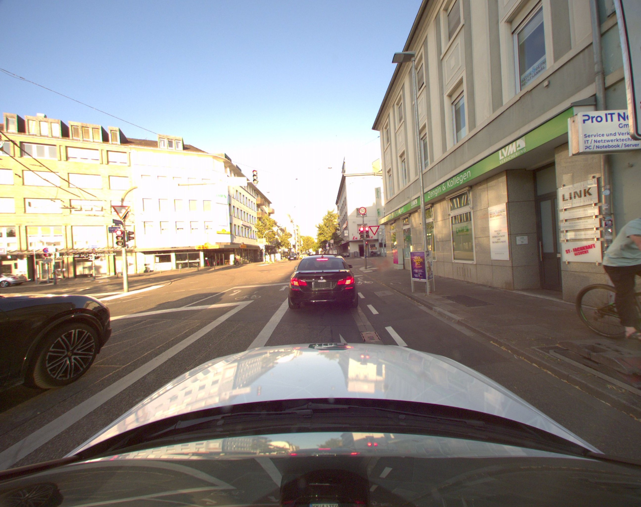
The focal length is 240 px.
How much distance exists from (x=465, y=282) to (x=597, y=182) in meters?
4.71

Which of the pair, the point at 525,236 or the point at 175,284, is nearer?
the point at 525,236

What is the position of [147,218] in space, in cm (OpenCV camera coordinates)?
(-2353, -441, 3186)

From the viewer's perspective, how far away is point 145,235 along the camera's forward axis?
31.7 meters

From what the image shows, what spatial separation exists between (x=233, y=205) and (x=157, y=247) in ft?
41.0

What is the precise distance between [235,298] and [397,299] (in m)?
5.63

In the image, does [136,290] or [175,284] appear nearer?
[136,290]

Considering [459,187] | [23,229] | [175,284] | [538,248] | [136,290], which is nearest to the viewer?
[538,248]

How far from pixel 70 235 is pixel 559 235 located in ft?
140

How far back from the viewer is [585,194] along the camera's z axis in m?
4.57

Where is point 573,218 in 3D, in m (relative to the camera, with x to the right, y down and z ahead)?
(5.02, -0.66, 4.84)

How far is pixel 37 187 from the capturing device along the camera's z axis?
2762 cm

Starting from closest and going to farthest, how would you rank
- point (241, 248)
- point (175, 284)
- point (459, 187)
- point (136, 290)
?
point (459, 187) → point (136, 290) → point (175, 284) → point (241, 248)

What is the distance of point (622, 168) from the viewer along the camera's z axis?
404 cm

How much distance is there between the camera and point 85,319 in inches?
129

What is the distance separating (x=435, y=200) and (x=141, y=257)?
35.9 meters

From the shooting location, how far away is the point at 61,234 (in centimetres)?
2851

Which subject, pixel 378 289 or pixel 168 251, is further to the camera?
pixel 168 251

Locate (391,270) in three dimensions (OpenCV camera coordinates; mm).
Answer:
(4219, 1137, 15229)

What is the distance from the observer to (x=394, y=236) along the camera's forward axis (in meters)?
17.8

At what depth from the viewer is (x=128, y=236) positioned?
31.0 metres

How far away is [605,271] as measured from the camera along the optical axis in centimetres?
316

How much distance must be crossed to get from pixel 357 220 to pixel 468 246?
3893 cm
